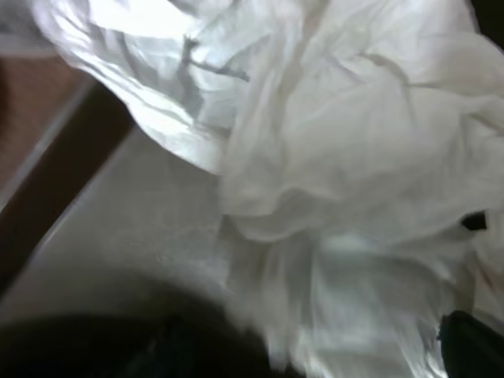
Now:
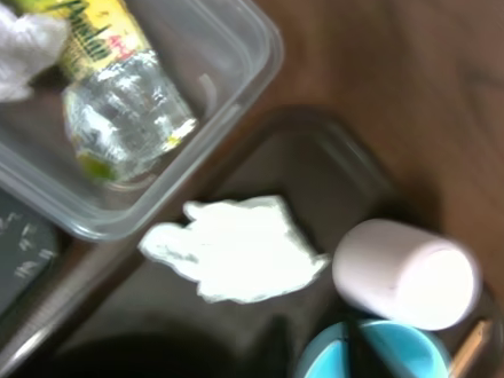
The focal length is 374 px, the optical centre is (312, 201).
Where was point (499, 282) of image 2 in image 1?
out of view
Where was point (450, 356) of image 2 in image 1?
out of view
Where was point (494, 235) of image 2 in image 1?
out of view
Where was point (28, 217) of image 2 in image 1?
out of view
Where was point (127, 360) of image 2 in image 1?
[98, 356]
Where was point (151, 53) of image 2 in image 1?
out of view
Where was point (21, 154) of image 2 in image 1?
out of view
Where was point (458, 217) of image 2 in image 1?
out of view
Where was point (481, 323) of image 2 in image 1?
out of view
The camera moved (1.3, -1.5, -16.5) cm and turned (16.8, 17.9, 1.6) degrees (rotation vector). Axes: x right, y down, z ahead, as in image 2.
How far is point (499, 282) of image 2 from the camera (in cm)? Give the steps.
Match in image 1: out of view, so can't triangulate
Estimated depth ≈ 35.1 cm
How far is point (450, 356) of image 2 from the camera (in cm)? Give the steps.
Match in image 1: out of view, so can't triangulate
Estimated depth ≈ 32.7 cm
